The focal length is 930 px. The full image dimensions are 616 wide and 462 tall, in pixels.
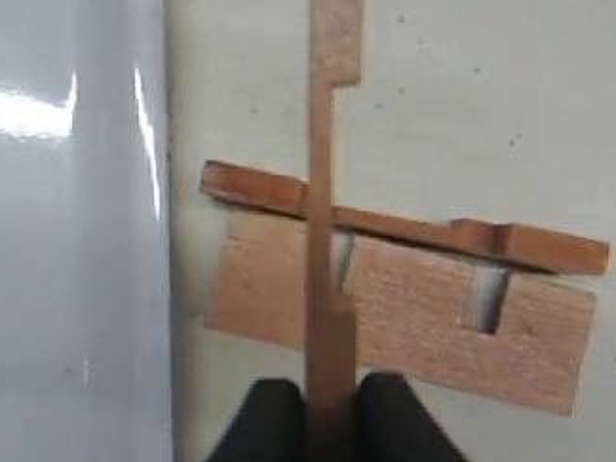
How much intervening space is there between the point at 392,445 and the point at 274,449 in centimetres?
1.2

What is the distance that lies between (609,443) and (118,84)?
124mm

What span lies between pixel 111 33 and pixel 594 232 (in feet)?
0.35

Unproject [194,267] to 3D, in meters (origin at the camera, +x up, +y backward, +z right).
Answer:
(-0.007, -0.190, -0.023)

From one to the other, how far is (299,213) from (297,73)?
30 mm

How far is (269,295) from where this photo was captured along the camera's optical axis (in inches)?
7.39

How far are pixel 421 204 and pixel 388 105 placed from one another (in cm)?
2.1

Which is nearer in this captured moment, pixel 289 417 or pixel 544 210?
pixel 289 417

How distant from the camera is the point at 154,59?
18.5 cm

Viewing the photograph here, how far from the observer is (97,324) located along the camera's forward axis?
0.19 meters

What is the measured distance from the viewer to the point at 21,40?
189 millimetres

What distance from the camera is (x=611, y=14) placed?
0.20 meters

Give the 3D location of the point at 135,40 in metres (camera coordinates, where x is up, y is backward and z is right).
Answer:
(0.038, -0.186, -0.034)

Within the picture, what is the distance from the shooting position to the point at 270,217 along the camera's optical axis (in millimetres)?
188

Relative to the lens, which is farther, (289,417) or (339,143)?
(339,143)

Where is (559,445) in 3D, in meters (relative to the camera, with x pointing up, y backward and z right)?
(-0.044, -0.193, 0.051)

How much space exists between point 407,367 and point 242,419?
92 mm

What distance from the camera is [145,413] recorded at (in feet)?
0.61

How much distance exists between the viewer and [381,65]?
194mm

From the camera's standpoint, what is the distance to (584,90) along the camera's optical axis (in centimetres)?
19.6
